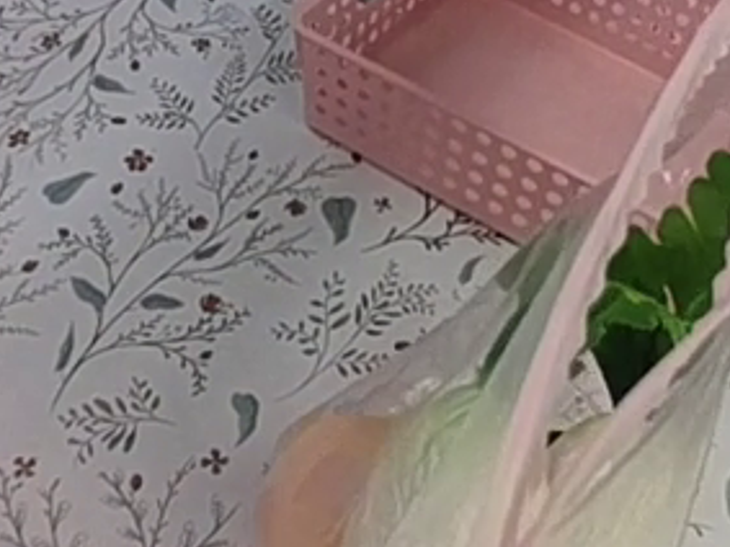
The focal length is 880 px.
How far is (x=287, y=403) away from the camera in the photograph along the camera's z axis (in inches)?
16.82

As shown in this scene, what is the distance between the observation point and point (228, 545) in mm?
385

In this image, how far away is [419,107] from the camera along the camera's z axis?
17.73 inches

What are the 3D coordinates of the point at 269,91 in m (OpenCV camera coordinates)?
(-0.061, -0.114, 0.548)

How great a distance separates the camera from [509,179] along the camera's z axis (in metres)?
0.448

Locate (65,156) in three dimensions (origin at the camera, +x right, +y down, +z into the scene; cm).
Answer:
(-18.1, -6.7, 50.7)

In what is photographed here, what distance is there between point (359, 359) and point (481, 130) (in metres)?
0.130

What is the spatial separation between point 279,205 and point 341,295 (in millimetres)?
70

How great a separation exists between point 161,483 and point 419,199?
217 millimetres

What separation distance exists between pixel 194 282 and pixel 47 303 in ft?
0.264

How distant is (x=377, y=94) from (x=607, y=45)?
0.702 feet

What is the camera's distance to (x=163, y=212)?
0.487 metres

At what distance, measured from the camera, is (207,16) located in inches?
23.05

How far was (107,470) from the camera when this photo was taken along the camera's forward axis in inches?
15.76

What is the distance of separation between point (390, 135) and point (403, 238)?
0.058 m

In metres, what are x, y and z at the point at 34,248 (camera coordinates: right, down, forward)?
(-0.183, -0.010, 0.467)

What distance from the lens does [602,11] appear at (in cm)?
57.1

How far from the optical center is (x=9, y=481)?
39.2 centimetres
